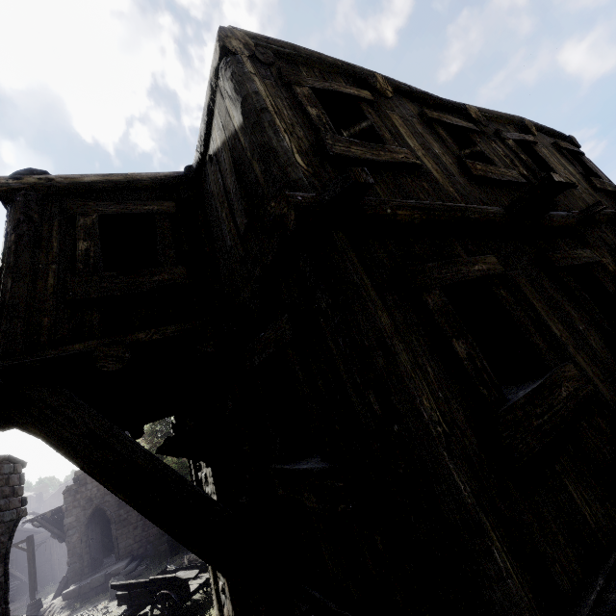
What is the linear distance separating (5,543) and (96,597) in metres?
11.3

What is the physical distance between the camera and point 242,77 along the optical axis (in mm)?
3055

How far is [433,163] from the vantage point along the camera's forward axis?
12.7ft

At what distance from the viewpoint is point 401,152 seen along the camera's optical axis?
3.49 metres

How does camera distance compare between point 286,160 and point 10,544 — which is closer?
point 286,160

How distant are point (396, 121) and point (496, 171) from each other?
1.63m

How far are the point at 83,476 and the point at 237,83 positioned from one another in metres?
29.9

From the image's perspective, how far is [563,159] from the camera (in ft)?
21.8

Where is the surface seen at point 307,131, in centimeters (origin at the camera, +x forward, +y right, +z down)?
(300, 0, -172)

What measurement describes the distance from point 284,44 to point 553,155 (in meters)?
6.14

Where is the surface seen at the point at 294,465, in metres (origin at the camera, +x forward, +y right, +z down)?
(2.76, -0.13, 1.41)

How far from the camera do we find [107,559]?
24.4m

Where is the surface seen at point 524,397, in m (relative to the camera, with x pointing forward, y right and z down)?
(2.10, 1.47, 0.61)

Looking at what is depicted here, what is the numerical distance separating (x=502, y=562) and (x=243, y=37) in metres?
4.91

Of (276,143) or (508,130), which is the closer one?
(276,143)

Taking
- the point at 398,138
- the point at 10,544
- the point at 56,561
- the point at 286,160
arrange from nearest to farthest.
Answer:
the point at 286,160
the point at 398,138
the point at 10,544
the point at 56,561

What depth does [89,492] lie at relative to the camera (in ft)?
75.2

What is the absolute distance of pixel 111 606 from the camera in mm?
14484

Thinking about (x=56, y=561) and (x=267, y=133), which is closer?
(x=267, y=133)

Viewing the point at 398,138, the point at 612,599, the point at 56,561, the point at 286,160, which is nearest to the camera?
the point at 612,599

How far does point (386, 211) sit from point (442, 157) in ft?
7.57

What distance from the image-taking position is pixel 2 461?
475 inches

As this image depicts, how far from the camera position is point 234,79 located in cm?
311
